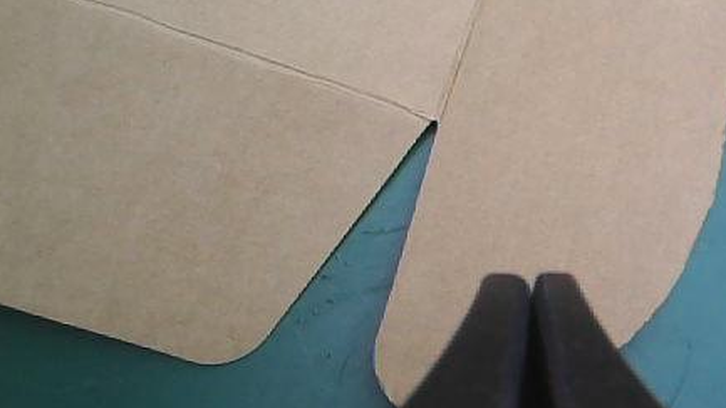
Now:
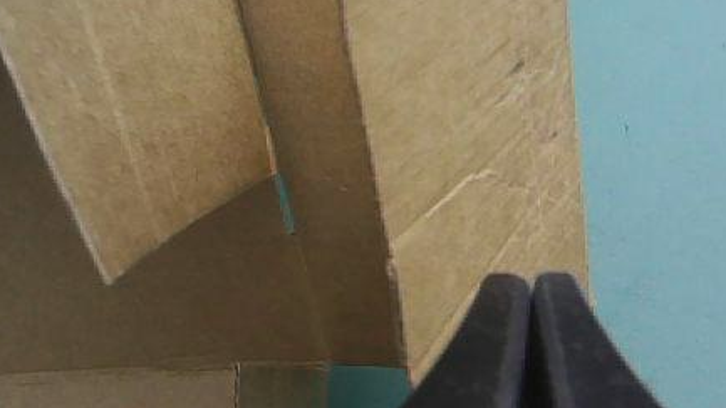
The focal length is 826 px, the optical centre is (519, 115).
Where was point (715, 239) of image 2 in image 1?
out of view
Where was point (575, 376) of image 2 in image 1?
on the gripper
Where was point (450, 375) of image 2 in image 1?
on the gripper
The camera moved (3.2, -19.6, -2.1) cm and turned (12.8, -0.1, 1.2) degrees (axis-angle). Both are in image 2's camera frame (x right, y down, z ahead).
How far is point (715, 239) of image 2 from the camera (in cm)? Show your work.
Match in image 1: out of view, so can't triangulate
Depth by eye ≈ 44.9 cm
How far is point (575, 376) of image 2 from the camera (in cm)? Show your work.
Match in image 1: it moves with the camera, so can't triangulate
Depth by eye ≈ 8.9 cm
